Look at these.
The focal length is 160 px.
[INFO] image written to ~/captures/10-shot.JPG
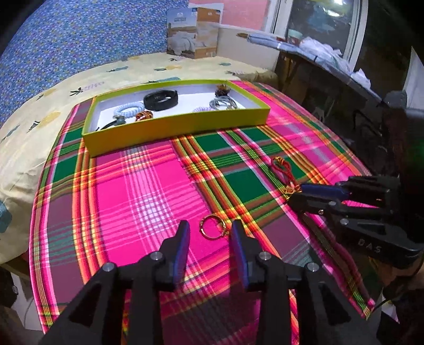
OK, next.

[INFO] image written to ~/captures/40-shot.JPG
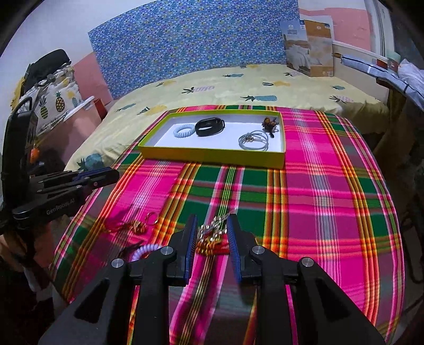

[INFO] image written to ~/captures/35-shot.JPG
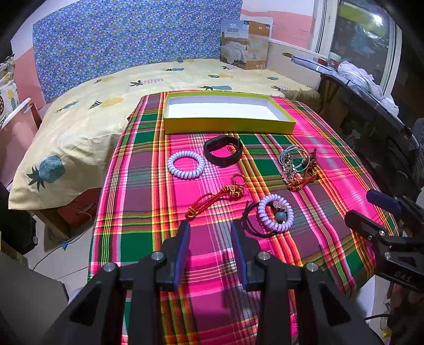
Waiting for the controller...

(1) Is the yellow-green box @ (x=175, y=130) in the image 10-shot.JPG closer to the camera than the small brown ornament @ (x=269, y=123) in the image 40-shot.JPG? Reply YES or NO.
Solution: YES
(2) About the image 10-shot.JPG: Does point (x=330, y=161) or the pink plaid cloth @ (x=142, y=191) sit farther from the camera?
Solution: point (x=330, y=161)
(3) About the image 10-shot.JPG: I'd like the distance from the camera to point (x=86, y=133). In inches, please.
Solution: approximately 6.0 in
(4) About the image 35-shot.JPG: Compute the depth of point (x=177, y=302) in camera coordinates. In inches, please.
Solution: approximately 4.7 in
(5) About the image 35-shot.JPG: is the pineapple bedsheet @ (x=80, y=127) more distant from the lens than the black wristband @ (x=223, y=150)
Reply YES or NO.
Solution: YES
